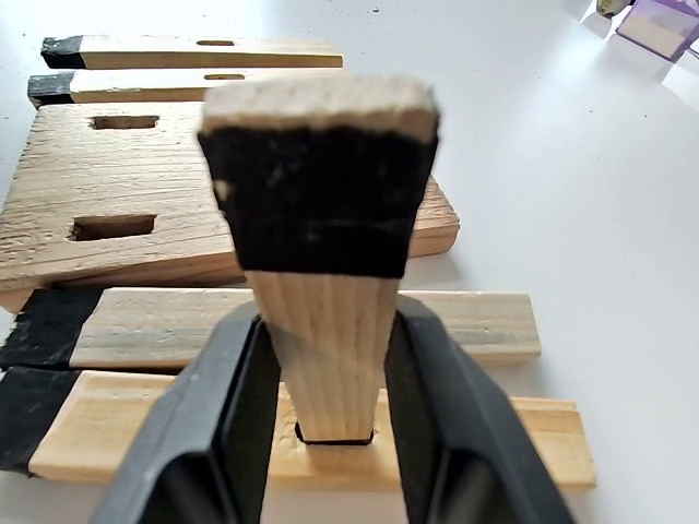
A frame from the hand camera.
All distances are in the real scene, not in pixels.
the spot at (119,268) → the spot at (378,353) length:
11.1 cm.
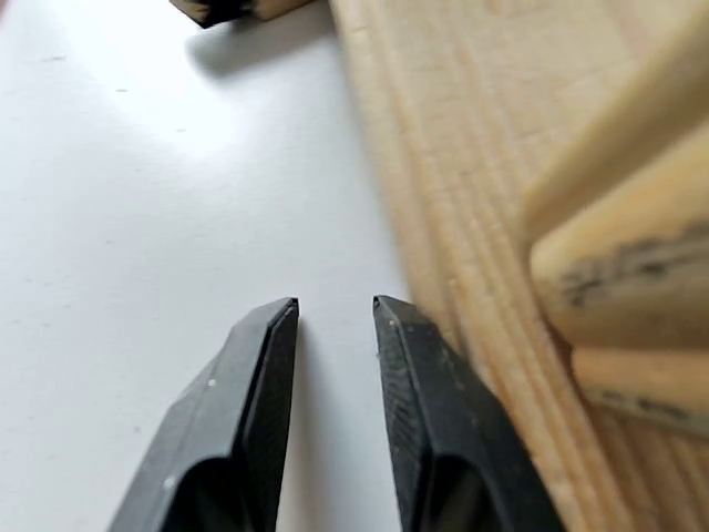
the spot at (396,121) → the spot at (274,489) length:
10.4 cm.
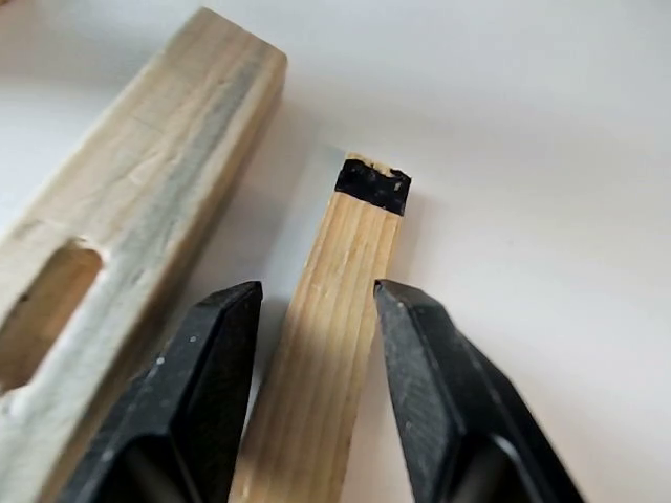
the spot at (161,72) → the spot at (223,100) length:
2.1 cm.
